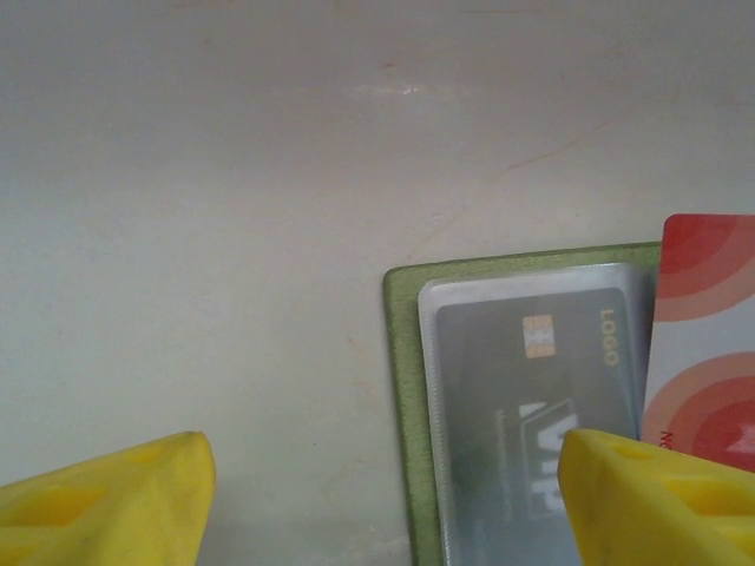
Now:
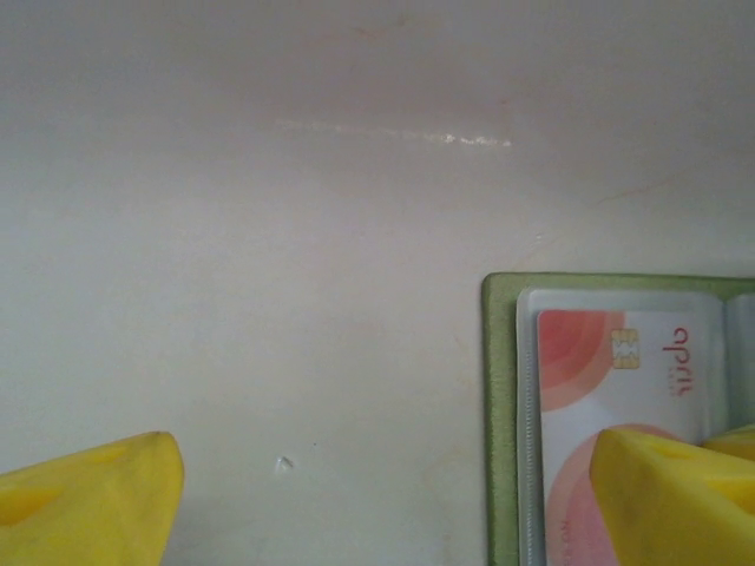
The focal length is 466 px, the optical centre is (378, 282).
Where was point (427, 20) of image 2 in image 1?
out of view
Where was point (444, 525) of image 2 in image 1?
[360, 545]
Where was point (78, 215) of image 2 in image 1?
out of view
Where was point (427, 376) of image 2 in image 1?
[328, 391]
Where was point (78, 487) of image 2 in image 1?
on the gripper
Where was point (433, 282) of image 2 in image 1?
[325, 288]
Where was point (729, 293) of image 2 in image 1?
[652, 259]
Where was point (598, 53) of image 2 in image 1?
out of view
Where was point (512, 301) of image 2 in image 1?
[415, 298]
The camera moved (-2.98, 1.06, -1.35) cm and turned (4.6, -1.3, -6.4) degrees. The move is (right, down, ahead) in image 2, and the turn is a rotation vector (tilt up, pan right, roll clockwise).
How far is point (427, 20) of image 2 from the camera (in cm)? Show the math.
Match in image 1: out of view, so can't triangulate
Depth by eye: about 15.8 cm
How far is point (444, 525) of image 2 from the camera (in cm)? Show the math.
Match in image 1: (360, 545)
Lens distortion: small
With the camera's turn undone = (360, 545) rotated by (-4.6, 1.3, 6.4) degrees = (337, 593)
Disparity in x = 337 - 444 = -107 px
Pixels from centre = 337 - 378 = -41 px
Depth = (focal length * move right - pixels from centre * move ahead) / disparity = (466 * (-2.98) - (-41) * (-1.35)) / (-107) = (-1388.68 - 55.35) / (-107) = -1444.03 / (-107) = 13.5 cm
